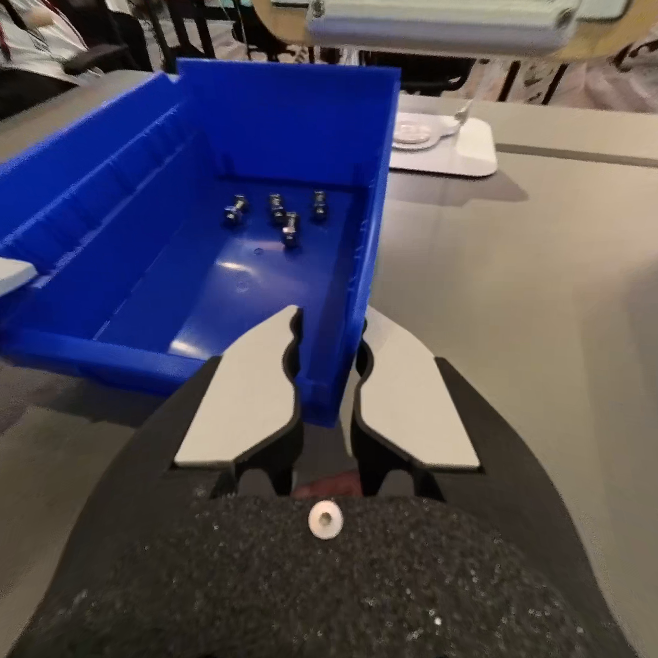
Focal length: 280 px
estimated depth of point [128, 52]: 96.3 centimetres
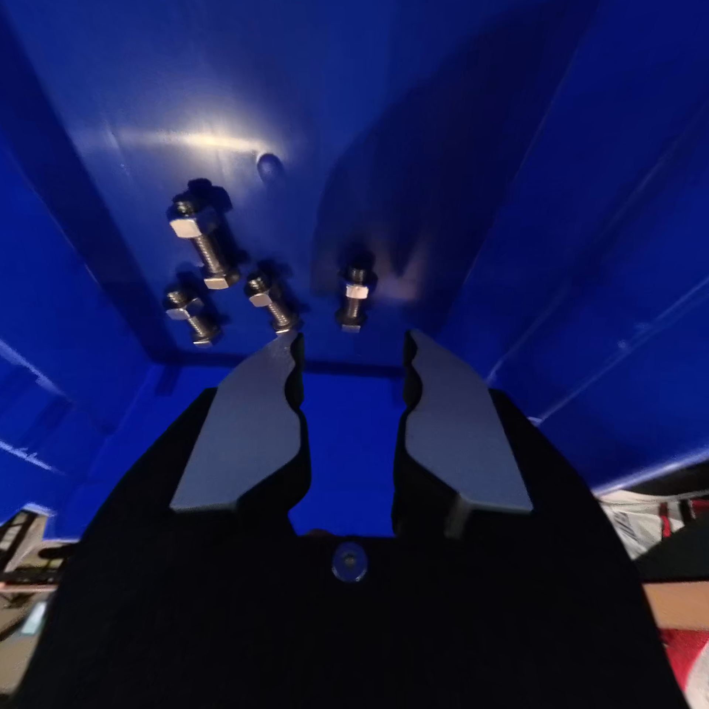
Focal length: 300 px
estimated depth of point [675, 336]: 6.4 centimetres
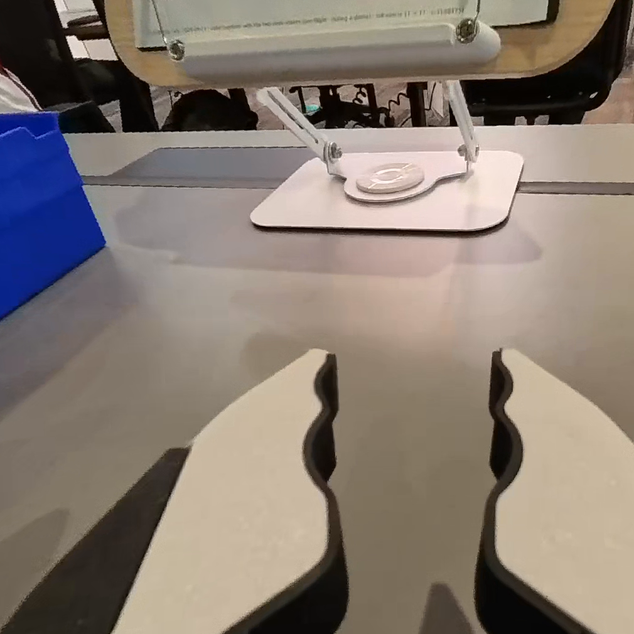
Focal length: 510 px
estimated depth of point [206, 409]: 28.4 centimetres
